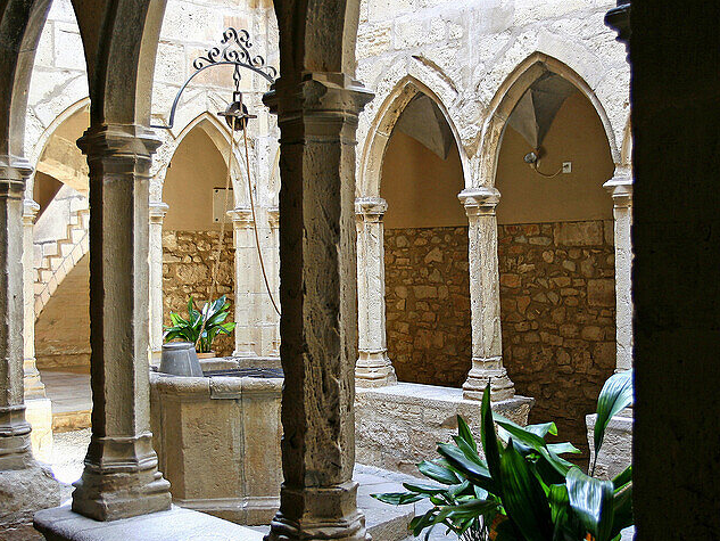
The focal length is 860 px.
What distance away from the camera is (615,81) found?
6331 millimetres

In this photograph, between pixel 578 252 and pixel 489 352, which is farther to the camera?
pixel 578 252

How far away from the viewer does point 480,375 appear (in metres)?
6.91

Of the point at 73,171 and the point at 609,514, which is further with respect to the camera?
the point at 73,171

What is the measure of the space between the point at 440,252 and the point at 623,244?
3.74m

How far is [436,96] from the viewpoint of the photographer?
24.7ft

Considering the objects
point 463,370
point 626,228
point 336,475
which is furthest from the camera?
point 463,370

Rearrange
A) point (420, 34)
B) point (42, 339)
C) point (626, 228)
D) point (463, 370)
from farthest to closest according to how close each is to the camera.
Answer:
point (42, 339), point (463, 370), point (420, 34), point (626, 228)

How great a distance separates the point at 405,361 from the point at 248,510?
5346mm

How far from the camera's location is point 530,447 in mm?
2021

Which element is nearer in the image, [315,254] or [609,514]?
[609,514]

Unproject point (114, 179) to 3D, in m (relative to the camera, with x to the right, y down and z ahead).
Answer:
(-0.95, -0.35, 3.41)

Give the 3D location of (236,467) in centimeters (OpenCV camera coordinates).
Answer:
(-70, 112, 490)

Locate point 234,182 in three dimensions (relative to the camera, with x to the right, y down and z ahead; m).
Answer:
(-1.19, -0.84, 8.38)

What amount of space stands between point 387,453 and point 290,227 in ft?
16.6

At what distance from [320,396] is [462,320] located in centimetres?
713

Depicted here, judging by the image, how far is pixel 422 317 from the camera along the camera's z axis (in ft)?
32.4

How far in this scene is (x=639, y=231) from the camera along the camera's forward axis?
1.47 m

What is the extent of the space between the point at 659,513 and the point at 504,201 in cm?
797

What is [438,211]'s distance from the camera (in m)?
9.95

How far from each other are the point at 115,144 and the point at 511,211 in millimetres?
6314

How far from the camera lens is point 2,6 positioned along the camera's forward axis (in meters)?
4.04

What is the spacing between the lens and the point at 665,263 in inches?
56.2
